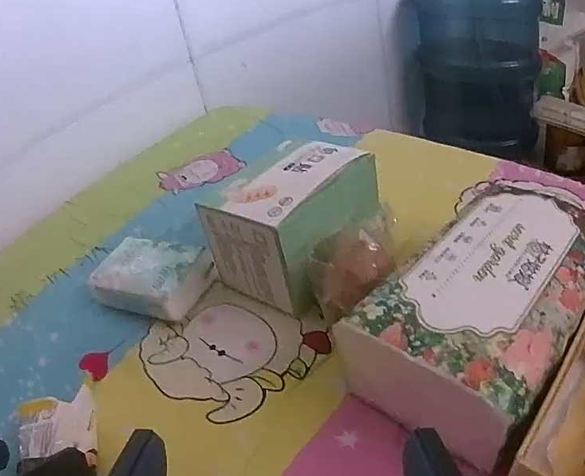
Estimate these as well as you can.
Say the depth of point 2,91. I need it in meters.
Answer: Maybe 0.408 meters.
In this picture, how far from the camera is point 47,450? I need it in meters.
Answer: Somewhere near 0.202 meters.
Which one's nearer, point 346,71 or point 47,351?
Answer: point 47,351
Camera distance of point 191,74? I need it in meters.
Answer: Somewhere near 0.585 meters.
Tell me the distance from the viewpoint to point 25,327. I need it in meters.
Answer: I'd say 0.325 meters.
